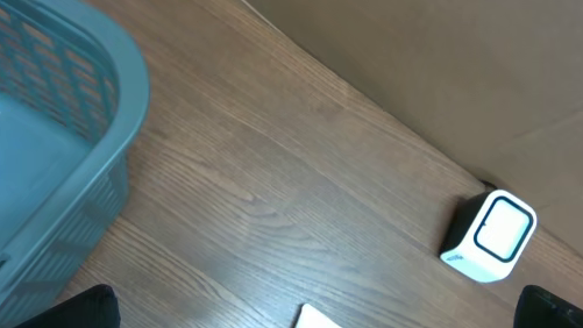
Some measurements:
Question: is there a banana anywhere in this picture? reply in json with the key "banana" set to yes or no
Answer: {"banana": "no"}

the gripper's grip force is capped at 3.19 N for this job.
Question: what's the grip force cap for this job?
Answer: the grip force is capped at 3.19 N.

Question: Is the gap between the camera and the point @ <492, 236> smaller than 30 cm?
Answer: no

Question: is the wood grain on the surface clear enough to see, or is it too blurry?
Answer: the wood grain is clear enough to see.

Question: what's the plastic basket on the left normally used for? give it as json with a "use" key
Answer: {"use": "holding or carrying things"}

